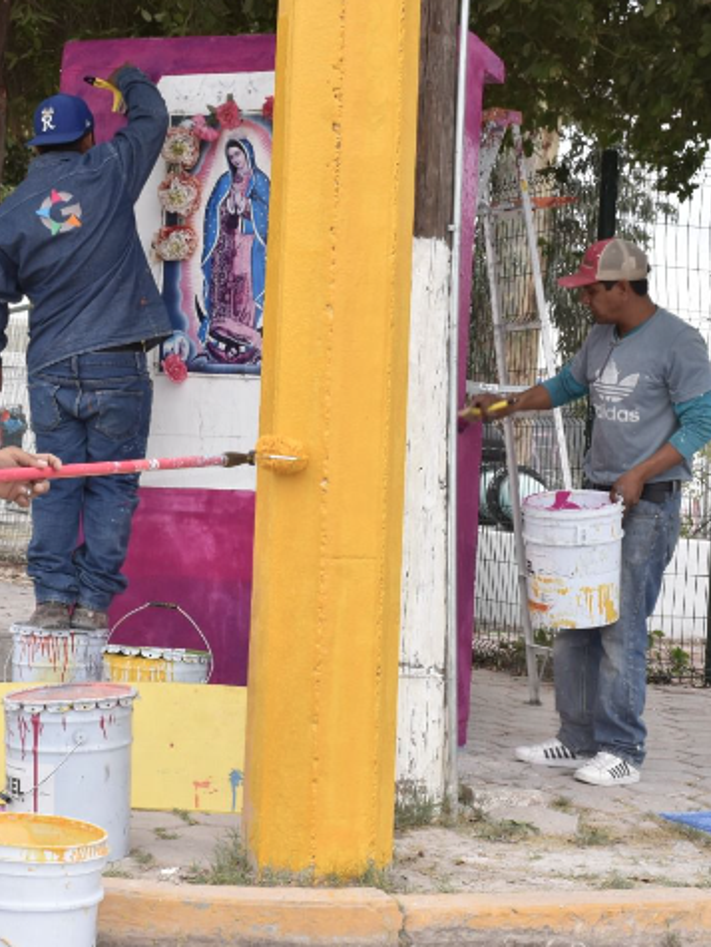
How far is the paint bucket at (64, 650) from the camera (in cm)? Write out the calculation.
Endpoints: (10, 652), (104, 656)
True span ≈ 32.3 cm
Span in pixels = √((104 - 10)² + (656 - 652)²) = 94 px
Focal length ≈ 1660 px
Distance from the camera = focal length · true span / span in pixels = 1660 · 32.3 / 94 = 570.4 cm
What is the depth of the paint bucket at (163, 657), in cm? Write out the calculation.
Endpoints: (103, 655), (215, 655)
True span ≈ 39.1 cm
Span in pixels = 215 - 103 = 112 px
Distance from the camera = focal length · true span / span in pixels = 1660 · 39.1 / 112 = 579.5 cm
